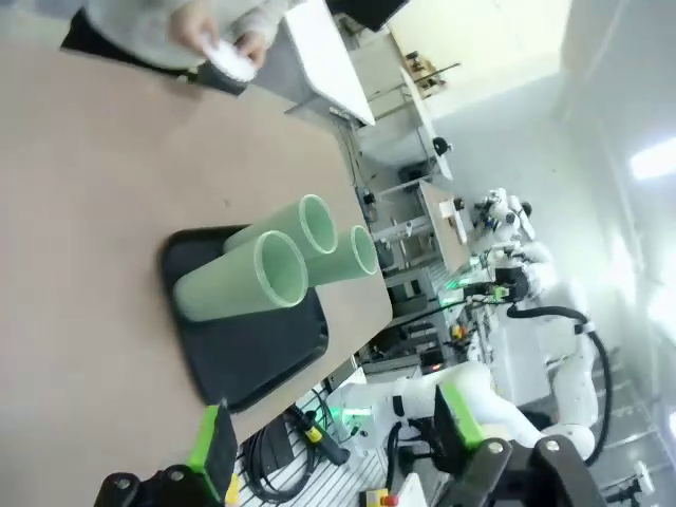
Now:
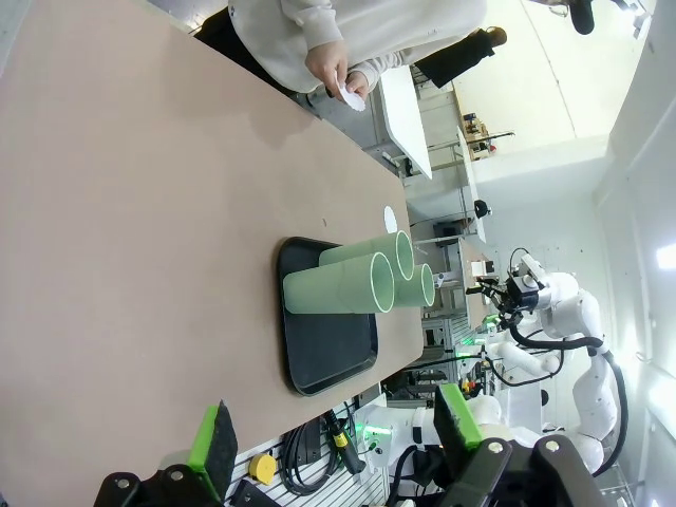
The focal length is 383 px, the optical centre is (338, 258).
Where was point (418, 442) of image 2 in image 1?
[401, 414]
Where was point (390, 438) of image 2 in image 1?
[371, 419]
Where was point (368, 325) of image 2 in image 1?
[311, 306]
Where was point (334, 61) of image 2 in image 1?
[196, 21]
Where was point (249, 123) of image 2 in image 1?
[102, 113]
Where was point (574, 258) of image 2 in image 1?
[546, 179]
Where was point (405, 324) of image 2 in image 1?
[358, 294]
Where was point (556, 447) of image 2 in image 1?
on the gripper
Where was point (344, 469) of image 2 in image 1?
[327, 462]
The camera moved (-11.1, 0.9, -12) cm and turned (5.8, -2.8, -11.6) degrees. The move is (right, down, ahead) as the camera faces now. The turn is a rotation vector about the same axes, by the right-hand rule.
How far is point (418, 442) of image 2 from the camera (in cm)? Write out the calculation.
Match in image 1: (401, 414)
Lens distortion: too large to triangulate
Depth by eye ~ 101.3 cm
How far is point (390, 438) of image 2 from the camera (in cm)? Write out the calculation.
Match in image 1: (371, 419)
Lens distortion: too large to triangulate
Depth by eye ~ 102.5 cm
